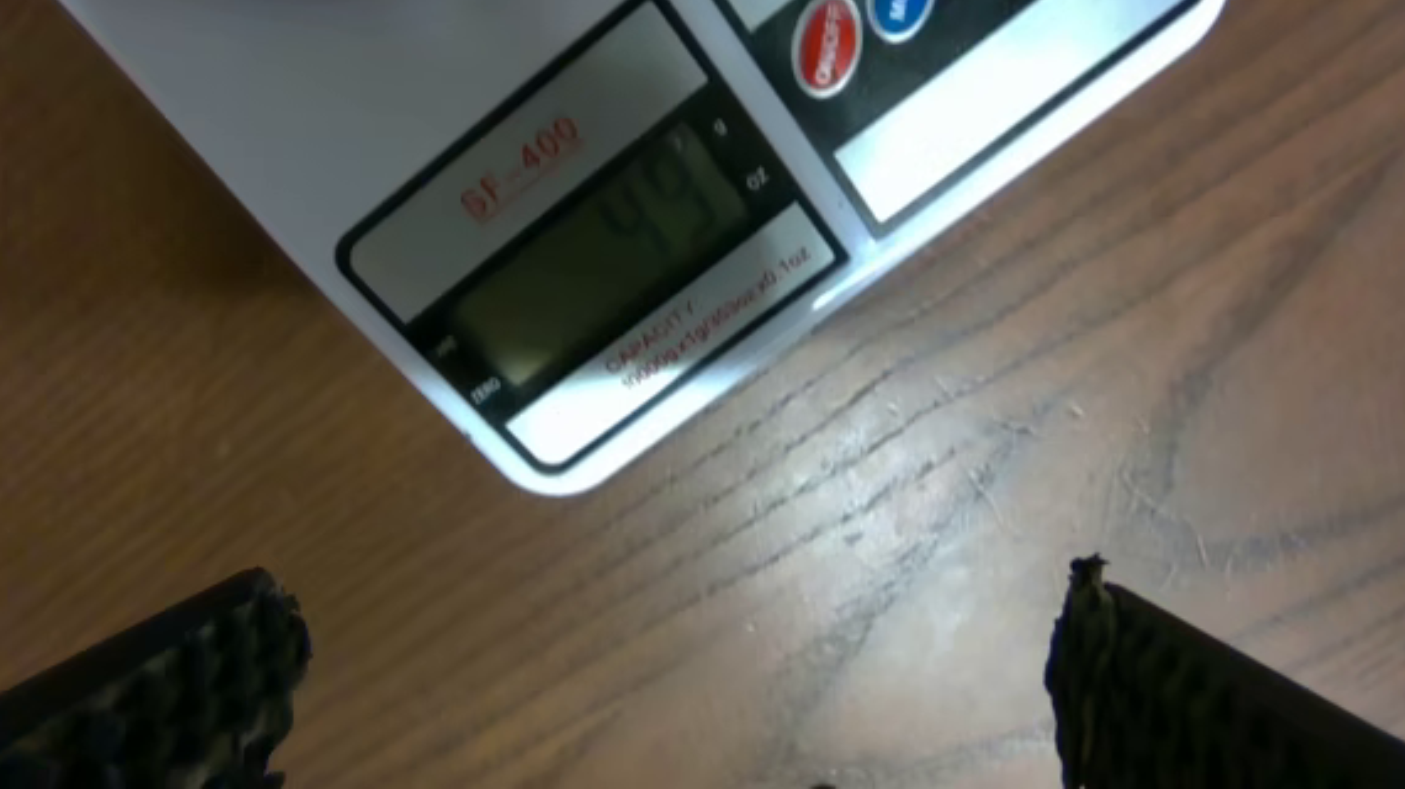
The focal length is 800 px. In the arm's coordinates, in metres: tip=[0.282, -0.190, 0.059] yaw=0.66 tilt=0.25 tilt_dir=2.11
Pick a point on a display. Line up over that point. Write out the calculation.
Display: at (637, 235)
Going straight down, the gripper lands at: (667, 438)
Offset right in the image ~ -0.006 m
Offset up in the image ~ 0.043 m
Image right, in the arm's axes = (cos(yaw), sin(yaw)) = (cos(0.66), sin(0.66)) = (0.790, 0.613)
Image up, in the arm's axes = (-sin(yaw), cos(yaw)) = (-0.613, 0.790)
Move = offset right * image right + offset up * image up = -0.006 * (0.790, 0.613) + 0.043 * (-0.613, 0.790) = (-0.031, 0.030) m
Goal = tip + move = (0.282, -0.190) + (-0.031, 0.030) = (0.251, -0.160) m
Length of the move = sqrt((-0.031)**2 + 0.030**2) = 0.043 m
Lined up already (within 0.02 m)? 0.043 >= 0.02, so no
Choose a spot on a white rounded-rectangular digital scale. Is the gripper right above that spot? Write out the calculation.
White rounded-rectangular digital scale: at (592, 146)
Going straight down, the gripper lands at: (667, 438)
Offset right in the image ~ -0.014 m
Offset up in the image ~ 0.057 m
Image right, in the arm's axes = (cos(yaw), sin(yaw)) = (cos(0.66), sin(0.66)) = (0.790, 0.613)
Image up, in the arm's axes = (-sin(yaw), cos(yaw)) = (-0.613, 0.790)
Move = offset right * image right + offset up * image up = -0.014 * (0.790, 0.613) + 0.057 * (-0.613, 0.790) = (-0.046, 0.036) m
Goal = tip + move = (0.282, -0.190) + (-0.046, 0.036) = (0.236, -0.154) m
Length of the move = sqrt((-0.046)**2 + 0.036**2) = 0.058 m
Lined up (within 0.02 m)? 0.058 >= 0.02, so no
